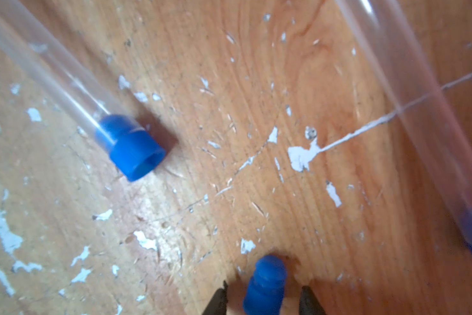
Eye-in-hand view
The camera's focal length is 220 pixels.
Input: A hand sweeping in sideways from the left side of the frame would come level with which one first, the bare tube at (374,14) or the blue stopper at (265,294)?
Output: the blue stopper
Input: If the blue stopper and the bare tube were accidentally swapped, on which side of the bare tube would the blue stopper then be, left or right?
Output: right
Input: If this photo were rotated 180 degrees, which would then sit nearer the top edge, the blue stopper or the bare tube?
Output: the blue stopper
